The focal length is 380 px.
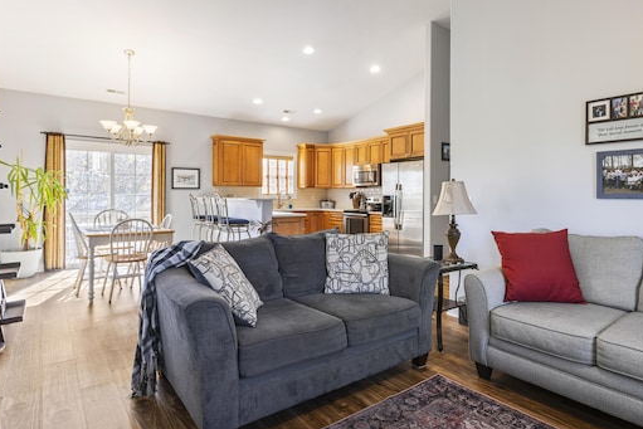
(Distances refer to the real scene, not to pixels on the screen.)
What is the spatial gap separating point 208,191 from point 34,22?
363cm

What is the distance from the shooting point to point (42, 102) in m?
5.97

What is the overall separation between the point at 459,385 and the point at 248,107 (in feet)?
20.2

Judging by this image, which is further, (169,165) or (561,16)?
(169,165)

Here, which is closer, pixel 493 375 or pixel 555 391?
pixel 555 391

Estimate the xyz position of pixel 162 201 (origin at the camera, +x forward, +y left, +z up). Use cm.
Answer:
(683, 273, 24)

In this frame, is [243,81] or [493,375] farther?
[243,81]

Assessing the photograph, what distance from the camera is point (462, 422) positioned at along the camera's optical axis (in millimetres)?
2053

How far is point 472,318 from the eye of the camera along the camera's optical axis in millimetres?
2522

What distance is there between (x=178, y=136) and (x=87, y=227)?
101 inches

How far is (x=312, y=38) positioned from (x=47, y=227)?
4.73 meters

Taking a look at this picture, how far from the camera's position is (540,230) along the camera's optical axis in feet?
9.39

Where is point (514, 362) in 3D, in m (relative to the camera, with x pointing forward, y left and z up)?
(2.32, -1.19, -0.91)

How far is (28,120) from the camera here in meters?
5.89

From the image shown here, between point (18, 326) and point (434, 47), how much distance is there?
552 cm

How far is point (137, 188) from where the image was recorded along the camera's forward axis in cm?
677

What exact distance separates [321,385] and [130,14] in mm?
4371

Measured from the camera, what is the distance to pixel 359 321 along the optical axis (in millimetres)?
2302

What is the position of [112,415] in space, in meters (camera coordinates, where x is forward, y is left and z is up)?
(2.22, 1.13, -1.09)

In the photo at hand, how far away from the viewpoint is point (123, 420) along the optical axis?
85.4 inches

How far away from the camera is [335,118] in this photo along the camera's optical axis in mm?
8261

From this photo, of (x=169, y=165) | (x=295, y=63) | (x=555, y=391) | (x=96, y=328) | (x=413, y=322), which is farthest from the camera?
(x=169, y=165)

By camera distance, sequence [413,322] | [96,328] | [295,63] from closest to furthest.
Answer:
1. [413,322]
2. [96,328]
3. [295,63]
